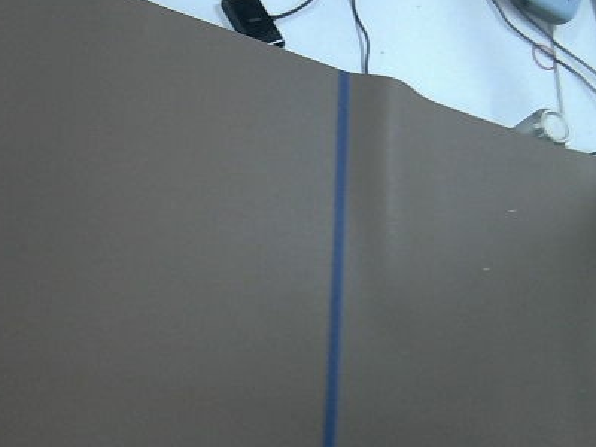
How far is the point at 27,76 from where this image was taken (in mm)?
509

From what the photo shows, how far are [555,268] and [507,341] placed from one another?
0.358 ft

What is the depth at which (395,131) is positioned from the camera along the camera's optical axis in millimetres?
664

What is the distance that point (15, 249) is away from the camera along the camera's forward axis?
456 millimetres

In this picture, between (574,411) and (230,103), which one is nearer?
(230,103)

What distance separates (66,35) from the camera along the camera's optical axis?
0.538m

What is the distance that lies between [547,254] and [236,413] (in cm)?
37.3

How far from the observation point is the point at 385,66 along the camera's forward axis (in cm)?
83.6

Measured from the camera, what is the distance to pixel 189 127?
0.559 meters

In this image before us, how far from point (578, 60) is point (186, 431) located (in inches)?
32.23

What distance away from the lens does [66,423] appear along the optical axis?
1.411 ft

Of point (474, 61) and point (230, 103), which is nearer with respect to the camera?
point (230, 103)

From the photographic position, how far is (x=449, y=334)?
60.5cm

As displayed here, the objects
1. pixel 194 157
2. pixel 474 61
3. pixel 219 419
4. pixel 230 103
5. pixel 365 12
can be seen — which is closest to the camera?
pixel 219 419

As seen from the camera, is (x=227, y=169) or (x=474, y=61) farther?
(x=474, y=61)

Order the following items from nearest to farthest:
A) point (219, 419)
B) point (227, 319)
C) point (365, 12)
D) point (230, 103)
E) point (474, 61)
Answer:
point (219, 419) < point (227, 319) < point (230, 103) < point (365, 12) < point (474, 61)

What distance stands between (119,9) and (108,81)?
71mm

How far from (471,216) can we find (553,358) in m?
0.150

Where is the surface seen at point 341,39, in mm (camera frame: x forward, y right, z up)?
(818, 50, 212)

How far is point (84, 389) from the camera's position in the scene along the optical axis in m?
0.443

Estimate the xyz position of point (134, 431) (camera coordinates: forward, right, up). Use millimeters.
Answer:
(449, -109, -139)

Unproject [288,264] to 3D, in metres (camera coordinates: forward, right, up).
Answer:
(0.554, -0.008, -0.033)

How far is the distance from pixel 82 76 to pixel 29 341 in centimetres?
21.3
